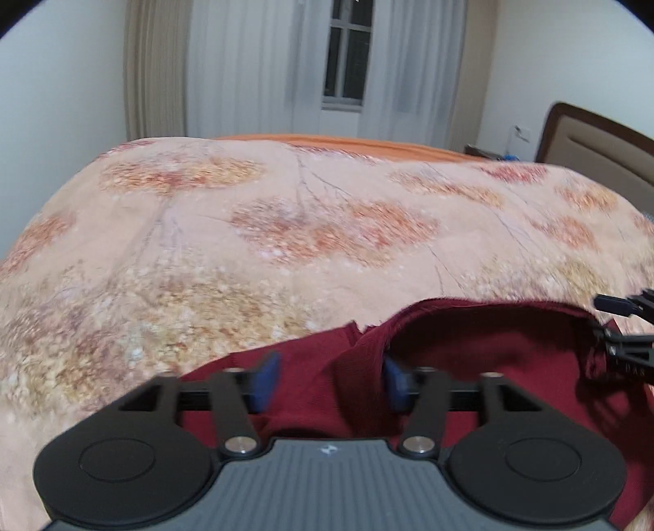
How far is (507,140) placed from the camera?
2.075 m

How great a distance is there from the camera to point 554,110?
1.416m

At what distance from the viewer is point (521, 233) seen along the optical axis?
1.524 ft

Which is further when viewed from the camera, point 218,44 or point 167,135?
point 167,135

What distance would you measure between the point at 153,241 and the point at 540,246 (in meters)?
0.585

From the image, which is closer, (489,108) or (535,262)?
(535,262)

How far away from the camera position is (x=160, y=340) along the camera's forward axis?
21.5cm

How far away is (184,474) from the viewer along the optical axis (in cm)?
4.6

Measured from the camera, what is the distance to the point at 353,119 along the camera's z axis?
2.372 m

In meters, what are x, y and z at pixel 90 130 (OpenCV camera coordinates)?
(-1.578, -1.006, 1.336)

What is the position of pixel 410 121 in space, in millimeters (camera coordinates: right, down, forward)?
(728, -1475, 2428)

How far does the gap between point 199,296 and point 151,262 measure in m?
0.077

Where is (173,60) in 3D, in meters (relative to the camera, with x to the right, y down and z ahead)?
(-1.233, -1.750, 1.667)

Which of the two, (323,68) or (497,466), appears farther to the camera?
(323,68)

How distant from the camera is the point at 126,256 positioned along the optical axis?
0.926 feet

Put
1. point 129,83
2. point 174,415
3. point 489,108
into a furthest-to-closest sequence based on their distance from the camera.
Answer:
point 489,108 > point 129,83 > point 174,415

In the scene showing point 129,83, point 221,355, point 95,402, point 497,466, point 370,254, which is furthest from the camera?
point 129,83

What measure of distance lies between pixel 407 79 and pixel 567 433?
2872 millimetres

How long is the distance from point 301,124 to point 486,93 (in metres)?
1.825

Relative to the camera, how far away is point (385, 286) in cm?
32.3

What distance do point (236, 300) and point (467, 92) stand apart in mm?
3016

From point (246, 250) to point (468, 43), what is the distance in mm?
3024

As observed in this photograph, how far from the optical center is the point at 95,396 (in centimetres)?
15.9
